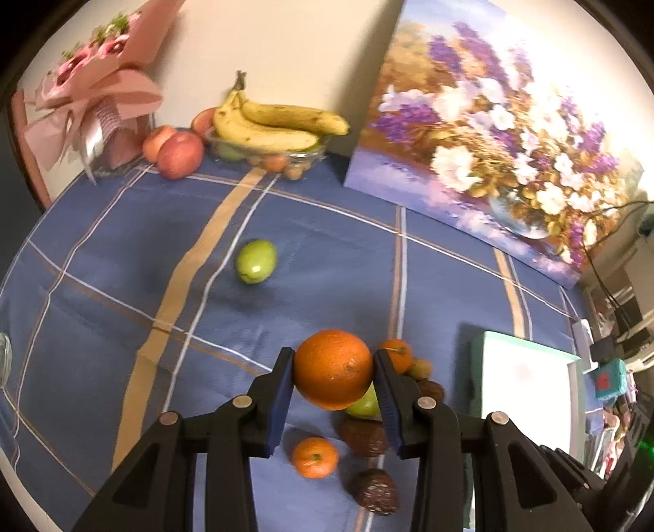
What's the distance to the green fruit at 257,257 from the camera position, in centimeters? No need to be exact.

23 centimeters, roughly.

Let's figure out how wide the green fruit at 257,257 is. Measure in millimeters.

About 39 millimeters across.

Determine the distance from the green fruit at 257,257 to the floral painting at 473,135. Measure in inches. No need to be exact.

Just about 13 inches.

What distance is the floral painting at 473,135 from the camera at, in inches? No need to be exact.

It's about 11 inches away.

